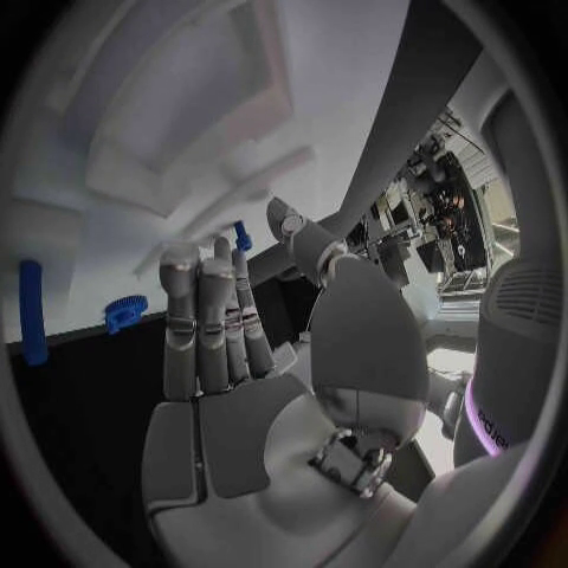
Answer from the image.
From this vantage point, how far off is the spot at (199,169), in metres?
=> 0.069 metres
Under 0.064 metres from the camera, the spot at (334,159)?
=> nope
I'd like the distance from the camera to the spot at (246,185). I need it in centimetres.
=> 9.8 centimetres
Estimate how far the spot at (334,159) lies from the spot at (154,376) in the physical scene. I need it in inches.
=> 32.2 inches
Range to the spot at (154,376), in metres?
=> 0.513 metres
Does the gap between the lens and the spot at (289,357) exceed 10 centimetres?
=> yep
